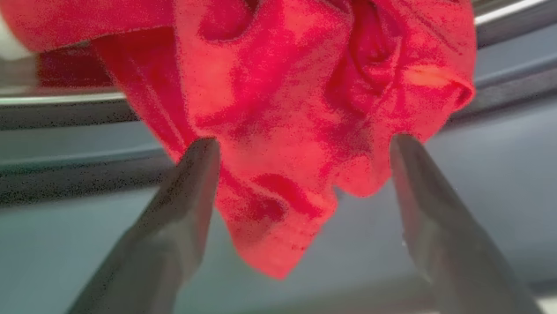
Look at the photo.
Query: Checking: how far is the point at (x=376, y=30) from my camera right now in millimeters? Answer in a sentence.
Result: The point at (x=376, y=30) lies at roughly 142 mm from the camera.
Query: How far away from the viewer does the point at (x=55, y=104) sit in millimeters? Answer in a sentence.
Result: In camera coordinates, the point at (x=55, y=104) has a depth of 154 mm.
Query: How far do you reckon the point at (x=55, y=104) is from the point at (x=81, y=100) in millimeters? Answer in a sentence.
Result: Taking depth into account, the point at (x=55, y=104) and the point at (x=81, y=100) are 8 mm apart.
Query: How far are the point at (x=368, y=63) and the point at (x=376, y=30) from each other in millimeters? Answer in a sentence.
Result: The distance of the point at (x=368, y=63) from the point at (x=376, y=30) is about 12 mm.
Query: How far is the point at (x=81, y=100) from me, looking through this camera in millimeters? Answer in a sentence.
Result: The camera sees the point at (x=81, y=100) at a depth of 158 mm.
